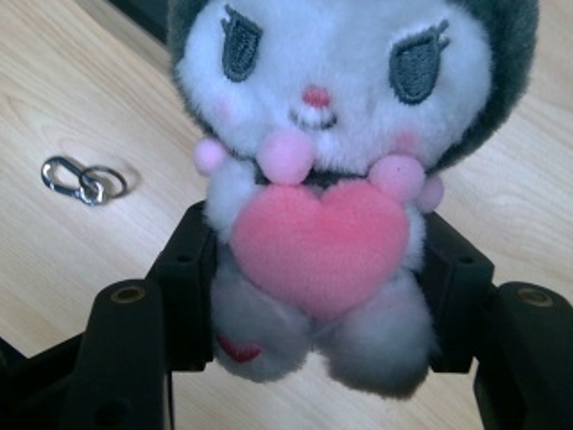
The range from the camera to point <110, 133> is 257 millimetres.
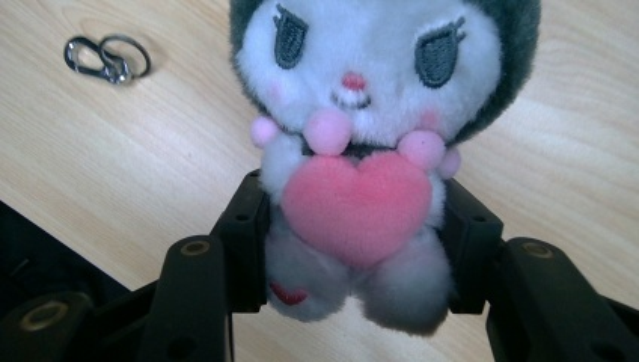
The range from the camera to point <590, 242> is 207 millimetres.
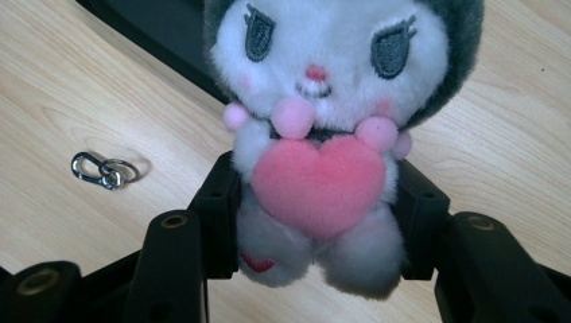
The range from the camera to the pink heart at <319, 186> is 69 millimetres.
